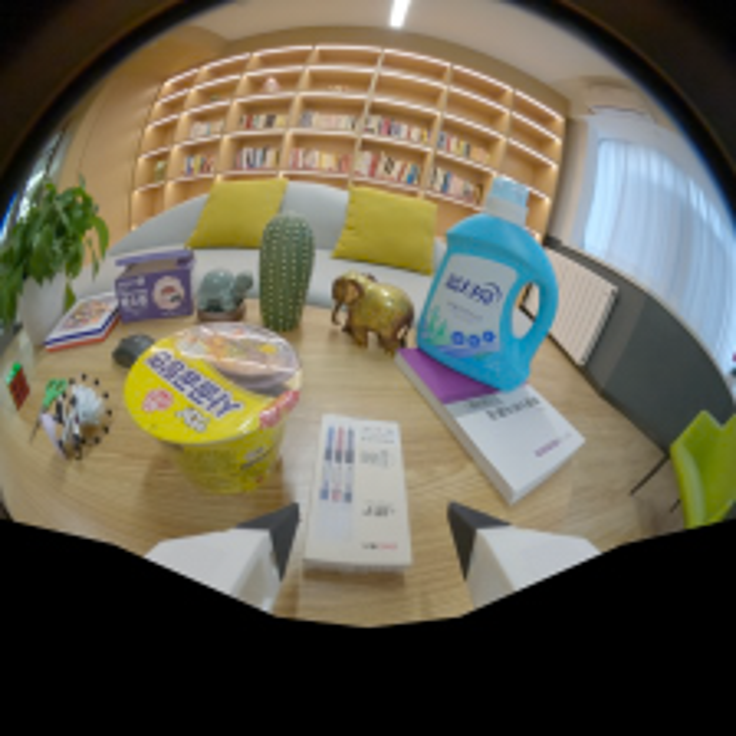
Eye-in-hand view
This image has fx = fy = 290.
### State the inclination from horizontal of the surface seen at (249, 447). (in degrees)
around 77 degrees

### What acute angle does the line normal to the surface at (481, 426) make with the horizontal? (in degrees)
around 89 degrees

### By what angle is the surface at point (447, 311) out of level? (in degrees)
around 86 degrees

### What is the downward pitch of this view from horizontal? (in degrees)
around 34 degrees

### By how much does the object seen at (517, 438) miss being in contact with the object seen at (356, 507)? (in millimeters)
around 76 mm

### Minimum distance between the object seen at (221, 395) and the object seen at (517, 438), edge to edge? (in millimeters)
around 178 mm

